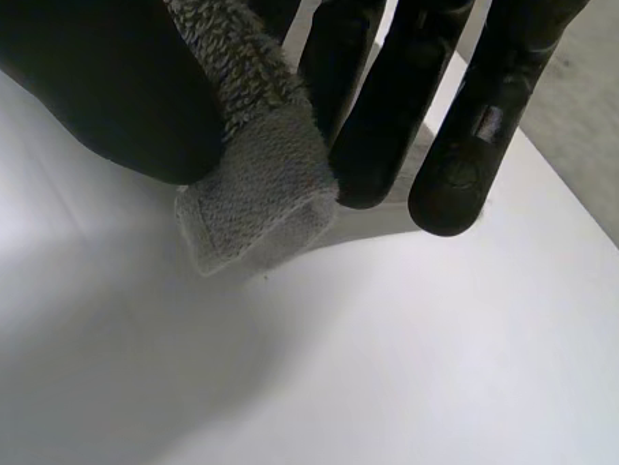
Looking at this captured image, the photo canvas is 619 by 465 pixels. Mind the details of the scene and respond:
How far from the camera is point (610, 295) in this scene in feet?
1.722

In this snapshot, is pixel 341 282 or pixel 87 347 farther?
pixel 341 282

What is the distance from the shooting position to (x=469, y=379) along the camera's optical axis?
0.366 metres

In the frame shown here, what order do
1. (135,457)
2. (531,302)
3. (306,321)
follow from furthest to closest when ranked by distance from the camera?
(531,302), (306,321), (135,457)

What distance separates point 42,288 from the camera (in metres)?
0.244

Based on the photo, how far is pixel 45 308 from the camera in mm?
240

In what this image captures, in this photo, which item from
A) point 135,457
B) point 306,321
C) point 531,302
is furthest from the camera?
point 531,302

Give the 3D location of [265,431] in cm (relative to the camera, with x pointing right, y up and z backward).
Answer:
(-2.2, -9.9, -26.8)

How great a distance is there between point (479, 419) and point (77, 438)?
0.247 meters

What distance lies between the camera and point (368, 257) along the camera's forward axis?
37.1cm

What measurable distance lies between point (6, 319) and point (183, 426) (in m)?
0.092

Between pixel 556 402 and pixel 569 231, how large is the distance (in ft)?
0.695

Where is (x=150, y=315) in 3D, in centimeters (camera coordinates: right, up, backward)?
(-8.0, -4.2, -26.6)

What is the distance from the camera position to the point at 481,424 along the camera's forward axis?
0.350m

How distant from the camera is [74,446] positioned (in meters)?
0.214

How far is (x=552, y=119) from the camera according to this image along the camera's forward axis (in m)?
0.598

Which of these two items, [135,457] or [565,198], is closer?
[135,457]

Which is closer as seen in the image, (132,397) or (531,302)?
(132,397)

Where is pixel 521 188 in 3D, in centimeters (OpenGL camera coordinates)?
(20.7, 4.3, -53.5)

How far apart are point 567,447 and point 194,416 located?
0.874 ft

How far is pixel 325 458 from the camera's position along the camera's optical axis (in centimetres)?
27.8

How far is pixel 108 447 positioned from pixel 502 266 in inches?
13.27

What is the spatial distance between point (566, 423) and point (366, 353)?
0.553 ft
